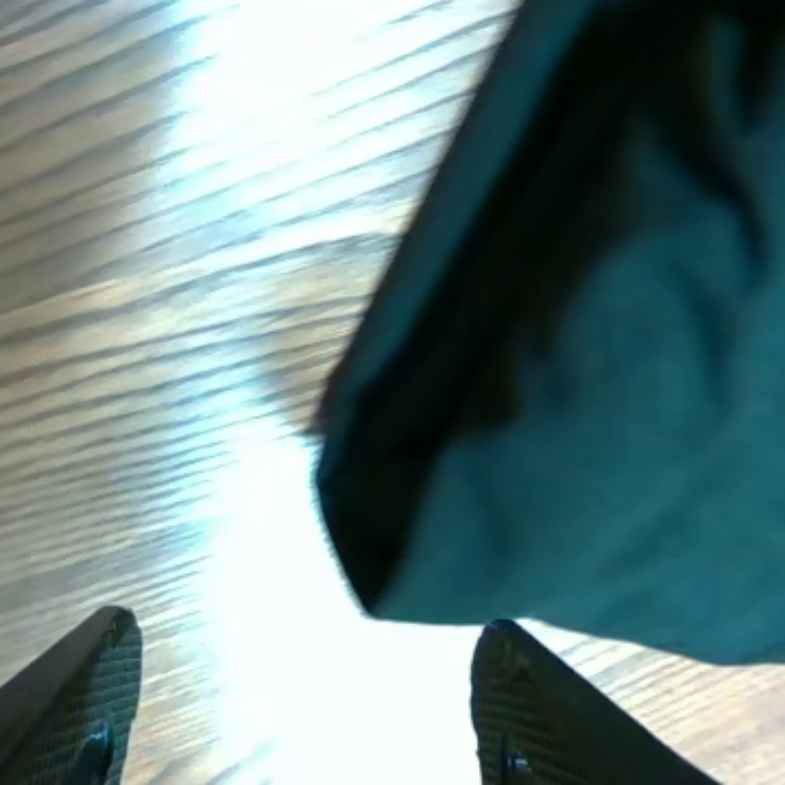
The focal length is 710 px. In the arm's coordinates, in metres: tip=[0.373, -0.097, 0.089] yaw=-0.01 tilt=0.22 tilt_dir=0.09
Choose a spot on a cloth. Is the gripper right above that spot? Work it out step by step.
Cloth: at (666, 400)
Where the gripper would land: (226, 367)
Error right in the image ≈ 0.123 m
Error up in the image ≈ -0.015 m
Image right, in the arm's axes = (cos(yaw), sin(yaw)) = (cos(-0.01), sin(-0.01)) = (1.000, -0.010)
Image up, in the arm's axes = (-sin(yaw), cos(yaw)) = (0.010, 1.000)
Move = error right × image right + error up × image up = 0.123 × (1.000, -0.010) + (-0.015) × (0.010, 1.000) = (0.123, -0.016) m
New position = tip + move = (0.373, -0.097) + (0.123, -0.016) = (0.496, -0.113) m
Distance to move = √(0.123² + (-0.016)²) = 0.124 m
Lined up (within 0.02 m)? 0.124 ≥ 0.02, so no
